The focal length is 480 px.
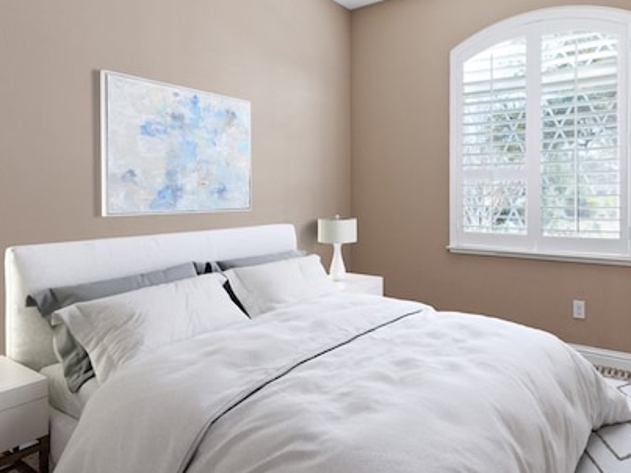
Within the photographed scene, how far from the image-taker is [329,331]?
2.14 meters

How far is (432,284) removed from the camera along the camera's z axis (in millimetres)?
3975

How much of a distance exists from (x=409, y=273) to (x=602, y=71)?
216 centimetres

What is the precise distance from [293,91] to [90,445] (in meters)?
2.85

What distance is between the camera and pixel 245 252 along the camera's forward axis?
3292mm

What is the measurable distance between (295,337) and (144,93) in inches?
68.3

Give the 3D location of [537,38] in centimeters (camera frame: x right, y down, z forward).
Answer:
(163, -145, 321)

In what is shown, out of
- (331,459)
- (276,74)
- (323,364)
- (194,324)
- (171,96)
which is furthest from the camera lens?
(276,74)

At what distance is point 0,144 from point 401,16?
3.08 m

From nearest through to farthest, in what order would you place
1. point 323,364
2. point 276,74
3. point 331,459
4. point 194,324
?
point 331,459, point 323,364, point 194,324, point 276,74

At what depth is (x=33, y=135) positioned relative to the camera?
247 centimetres

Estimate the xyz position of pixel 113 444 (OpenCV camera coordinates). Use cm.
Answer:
(-61, 64, 164)

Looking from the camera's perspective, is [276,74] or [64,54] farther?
[276,74]

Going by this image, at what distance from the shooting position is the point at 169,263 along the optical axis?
9.46ft

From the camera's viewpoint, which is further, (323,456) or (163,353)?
(163,353)

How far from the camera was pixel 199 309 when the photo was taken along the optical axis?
2389 millimetres

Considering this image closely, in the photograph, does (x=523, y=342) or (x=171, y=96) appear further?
(x=171, y=96)

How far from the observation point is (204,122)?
3153 millimetres

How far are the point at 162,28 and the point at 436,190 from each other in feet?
7.62

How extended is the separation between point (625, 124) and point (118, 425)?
323 centimetres

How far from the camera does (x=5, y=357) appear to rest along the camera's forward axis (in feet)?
7.94

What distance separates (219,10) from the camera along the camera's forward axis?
3227 mm

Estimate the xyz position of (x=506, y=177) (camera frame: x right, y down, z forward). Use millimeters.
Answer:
(1472, -450, 3485)
